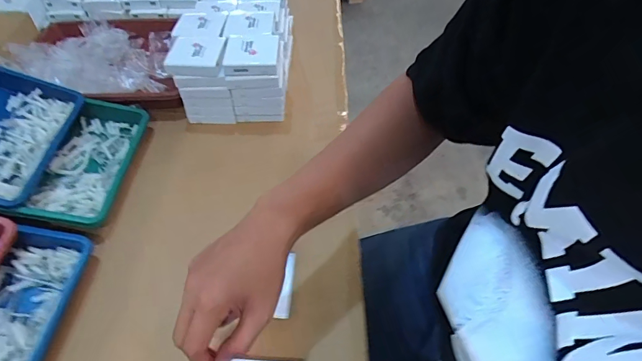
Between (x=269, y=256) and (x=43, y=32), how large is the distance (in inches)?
31.76

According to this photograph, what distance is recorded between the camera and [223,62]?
0.597 m

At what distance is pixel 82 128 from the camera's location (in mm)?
621

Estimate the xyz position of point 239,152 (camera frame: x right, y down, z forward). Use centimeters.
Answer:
(-14.2, -4.8, 65.2)

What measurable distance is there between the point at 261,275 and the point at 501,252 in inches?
9.04

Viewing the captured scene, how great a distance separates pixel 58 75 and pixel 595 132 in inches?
30.05

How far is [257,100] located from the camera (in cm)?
64.6

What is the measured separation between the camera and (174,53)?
0.594m

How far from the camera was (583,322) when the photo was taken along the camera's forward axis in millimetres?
287

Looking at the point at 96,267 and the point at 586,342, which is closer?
the point at 586,342

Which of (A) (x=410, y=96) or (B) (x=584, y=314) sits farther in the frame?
(A) (x=410, y=96)

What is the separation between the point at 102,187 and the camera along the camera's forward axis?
556 millimetres

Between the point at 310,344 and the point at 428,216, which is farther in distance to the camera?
the point at 428,216

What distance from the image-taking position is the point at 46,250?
47.9 cm

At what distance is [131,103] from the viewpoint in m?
0.649

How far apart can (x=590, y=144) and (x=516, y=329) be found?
6.04 inches

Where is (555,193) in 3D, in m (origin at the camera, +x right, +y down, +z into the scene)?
(0.167, 0.009, 0.297)

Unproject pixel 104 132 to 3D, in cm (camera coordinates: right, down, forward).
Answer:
(-37.4, -8.3, 62.9)

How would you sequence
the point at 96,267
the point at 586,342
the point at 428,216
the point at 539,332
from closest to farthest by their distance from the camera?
the point at 586,342 < the point at 539,332 < the point at 96,267 < the point at 428,216

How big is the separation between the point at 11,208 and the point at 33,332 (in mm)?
162

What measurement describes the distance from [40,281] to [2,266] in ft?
0.172

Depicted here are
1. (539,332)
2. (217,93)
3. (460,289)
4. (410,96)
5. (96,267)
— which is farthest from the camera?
(217,93)

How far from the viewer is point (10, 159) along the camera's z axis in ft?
1.719
